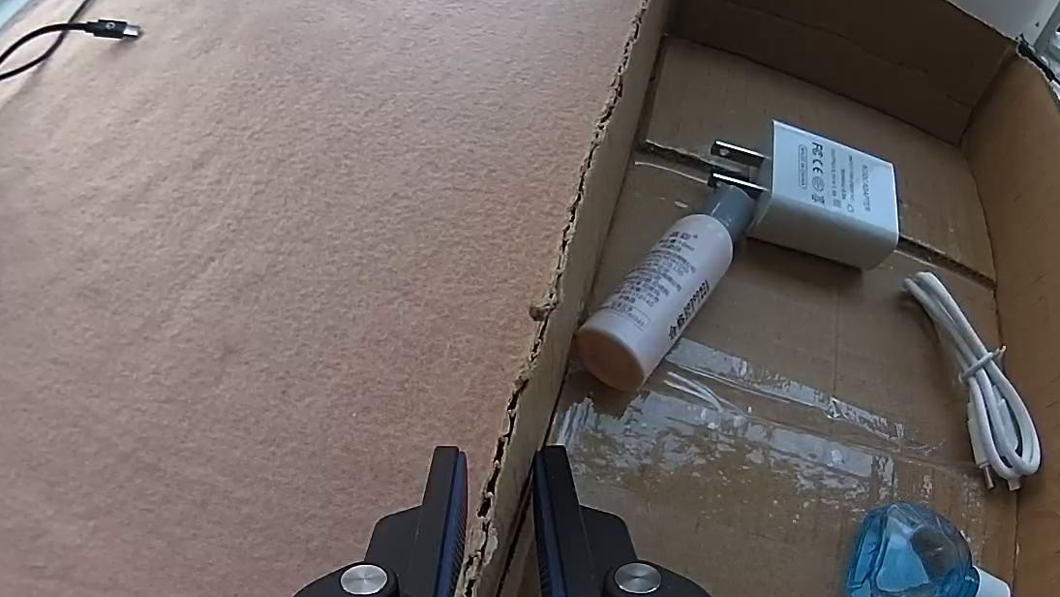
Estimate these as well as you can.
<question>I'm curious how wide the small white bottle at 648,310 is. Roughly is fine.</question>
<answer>Best guess: 19 millimeters.</answer>
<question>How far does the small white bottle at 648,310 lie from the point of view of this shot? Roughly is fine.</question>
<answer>Estimated at 137 millimeters.</answer>
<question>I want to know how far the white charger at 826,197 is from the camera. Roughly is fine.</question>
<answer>The depth is 157 millimeters.</answer>
